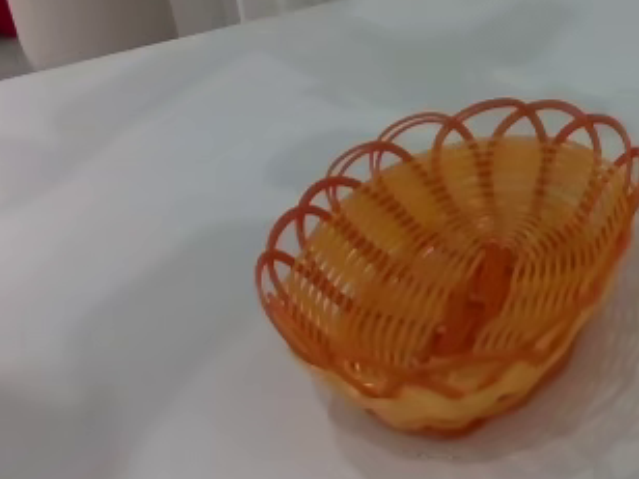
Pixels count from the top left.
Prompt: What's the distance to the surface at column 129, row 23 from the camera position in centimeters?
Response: approx. 200.3 centimetres

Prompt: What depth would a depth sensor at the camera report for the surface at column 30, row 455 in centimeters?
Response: approx. 44.2 centimetres

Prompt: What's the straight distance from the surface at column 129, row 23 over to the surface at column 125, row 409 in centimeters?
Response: approx. 161.9 centimetres

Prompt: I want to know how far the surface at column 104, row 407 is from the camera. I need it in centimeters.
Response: approx. 45.7 centimetres

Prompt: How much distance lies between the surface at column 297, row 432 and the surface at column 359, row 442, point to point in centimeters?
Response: approx. 2.3 centimetres

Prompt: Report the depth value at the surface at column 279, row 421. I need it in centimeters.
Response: approx. 42.8 centimetres

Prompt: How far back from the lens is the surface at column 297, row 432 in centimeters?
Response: approx. 42.1 centimetres

